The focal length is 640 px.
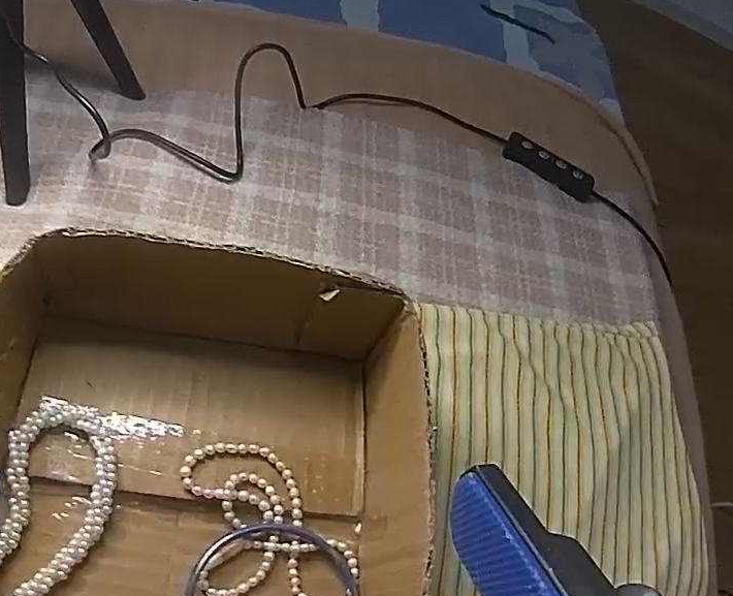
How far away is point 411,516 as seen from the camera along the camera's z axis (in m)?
0.228

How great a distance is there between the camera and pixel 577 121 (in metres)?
0.493

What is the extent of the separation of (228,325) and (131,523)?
9.8 centimetres

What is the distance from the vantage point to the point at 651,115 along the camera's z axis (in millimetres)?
1217

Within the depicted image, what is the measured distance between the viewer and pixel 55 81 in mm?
368

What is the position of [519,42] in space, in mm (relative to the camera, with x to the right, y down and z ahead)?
(156, -237, 562)

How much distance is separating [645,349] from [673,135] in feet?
3.397

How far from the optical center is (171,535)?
24.1cm

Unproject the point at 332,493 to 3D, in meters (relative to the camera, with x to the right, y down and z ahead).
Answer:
(-0.012, 0.085, 0.269)

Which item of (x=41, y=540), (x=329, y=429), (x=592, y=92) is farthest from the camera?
(x=592, y=92)

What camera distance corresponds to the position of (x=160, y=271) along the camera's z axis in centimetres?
25.5

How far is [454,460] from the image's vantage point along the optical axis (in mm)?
297

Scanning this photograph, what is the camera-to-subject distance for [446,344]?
1.083 feet

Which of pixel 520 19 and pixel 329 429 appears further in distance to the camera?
pixel 520 19

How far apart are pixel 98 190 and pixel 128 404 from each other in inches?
5.35

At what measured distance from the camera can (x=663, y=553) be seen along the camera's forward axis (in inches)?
11.70

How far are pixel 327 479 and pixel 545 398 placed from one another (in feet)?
0.424

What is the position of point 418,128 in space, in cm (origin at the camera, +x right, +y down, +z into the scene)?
(3.8, -11.4, 42.5)

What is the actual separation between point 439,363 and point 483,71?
278mm

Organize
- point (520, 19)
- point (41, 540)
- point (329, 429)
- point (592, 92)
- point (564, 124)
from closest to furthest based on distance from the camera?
1. point (41, 540)
2. point (329, 429)
3. point (564, 124)
4. point (592, 92)
5. point (520, 19)

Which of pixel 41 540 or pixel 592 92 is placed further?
pixel 592 92

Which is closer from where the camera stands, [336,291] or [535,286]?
[336,291]
